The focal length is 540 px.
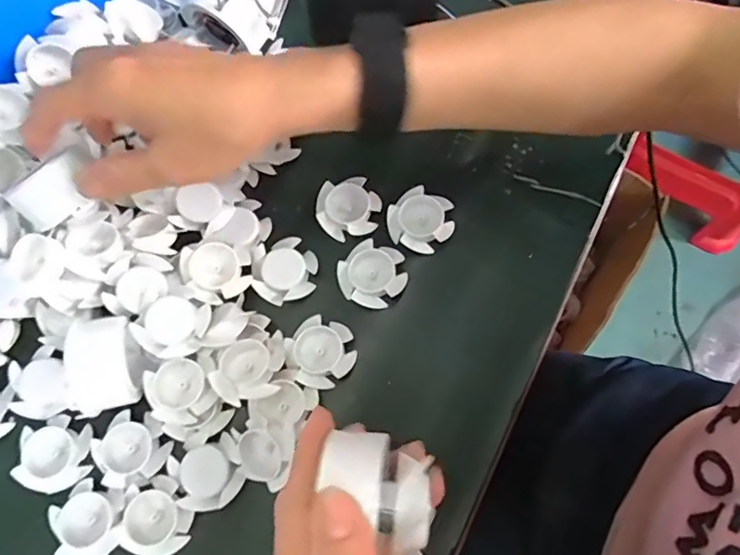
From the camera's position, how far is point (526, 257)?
0.337m

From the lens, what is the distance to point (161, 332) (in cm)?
30.1

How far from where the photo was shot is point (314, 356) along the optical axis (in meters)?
0.316

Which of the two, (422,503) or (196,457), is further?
(196,457)

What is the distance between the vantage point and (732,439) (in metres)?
0.265

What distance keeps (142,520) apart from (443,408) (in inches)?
7.03

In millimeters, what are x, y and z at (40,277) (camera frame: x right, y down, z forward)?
(-182, 0, 302)

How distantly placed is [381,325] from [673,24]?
21.5 centimetres

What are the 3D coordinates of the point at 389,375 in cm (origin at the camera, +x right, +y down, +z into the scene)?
(1.2, 5.9, 32.3)

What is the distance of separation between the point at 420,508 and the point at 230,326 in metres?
0.151

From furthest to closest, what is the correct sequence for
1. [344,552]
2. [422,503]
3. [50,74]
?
[50,74] → [422,503] → [344,552]

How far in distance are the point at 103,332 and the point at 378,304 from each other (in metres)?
0.155

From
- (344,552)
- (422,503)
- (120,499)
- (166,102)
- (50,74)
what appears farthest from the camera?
(50,74)

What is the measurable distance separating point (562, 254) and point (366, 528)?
219mm

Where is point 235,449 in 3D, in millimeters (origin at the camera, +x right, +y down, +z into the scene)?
(-74, 95, 299)

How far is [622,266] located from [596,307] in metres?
0.086

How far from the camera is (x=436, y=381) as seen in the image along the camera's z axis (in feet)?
1.064

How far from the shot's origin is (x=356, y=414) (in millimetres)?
314

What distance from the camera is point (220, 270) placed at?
1.072 feet

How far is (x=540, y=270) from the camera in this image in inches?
13.14

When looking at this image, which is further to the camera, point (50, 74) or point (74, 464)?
point (50, 74)

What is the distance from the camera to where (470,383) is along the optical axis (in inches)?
12.76

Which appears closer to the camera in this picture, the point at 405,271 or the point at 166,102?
the point at 166,102
